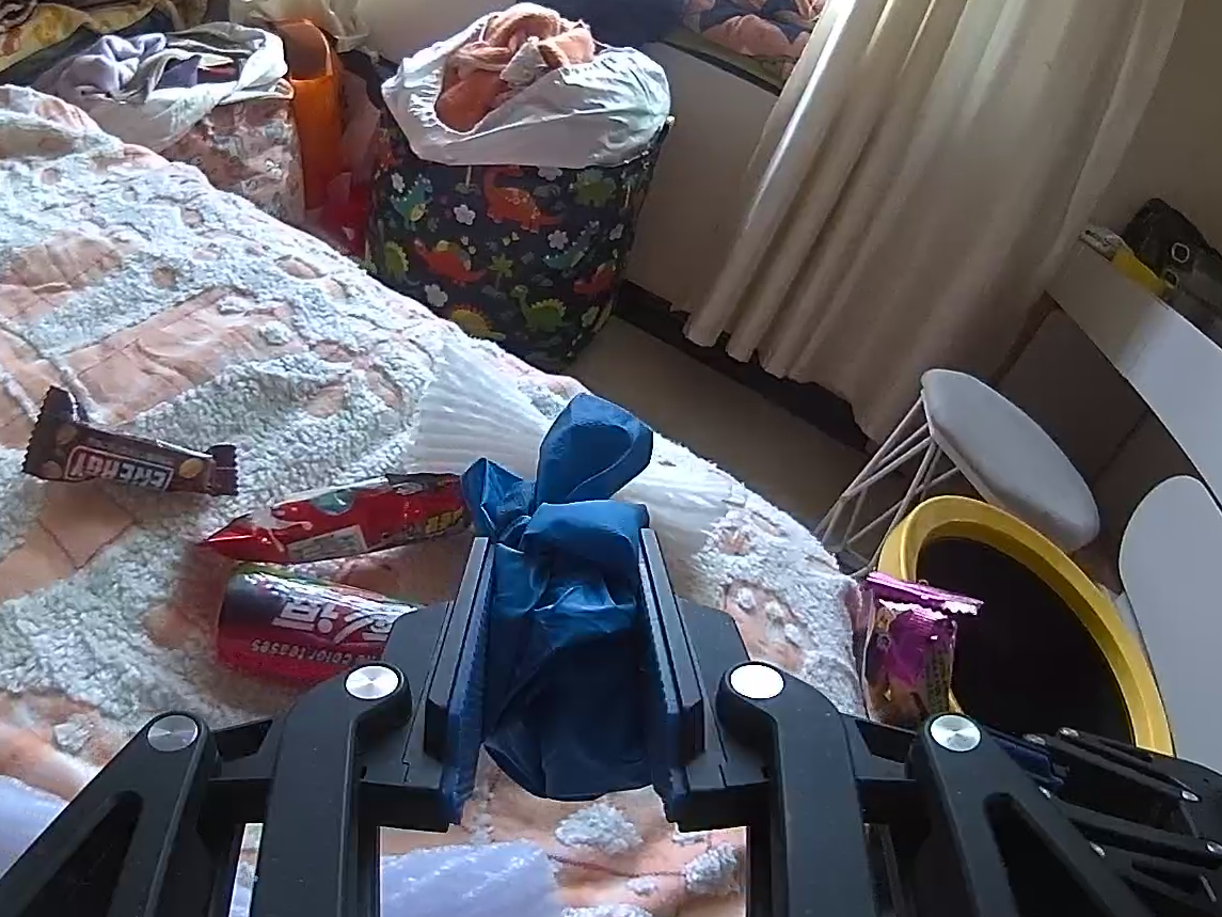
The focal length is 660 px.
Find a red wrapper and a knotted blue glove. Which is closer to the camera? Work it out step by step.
Red wrapper: pixel (344, 526), depth ≈ 20.9 cm
Knotted blue glove: pixel (568, 612), depth ≈ 9.5 cm
Comparison: 9.5 < 20.9
Answer: knotted blue glove
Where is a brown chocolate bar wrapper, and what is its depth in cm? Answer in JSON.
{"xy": [130, 462], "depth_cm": 19.0}
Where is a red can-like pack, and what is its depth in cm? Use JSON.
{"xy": [301, 633], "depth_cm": 17.1}
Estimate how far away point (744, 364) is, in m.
1.44
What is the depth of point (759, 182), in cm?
116.6
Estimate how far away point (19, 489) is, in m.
0.17
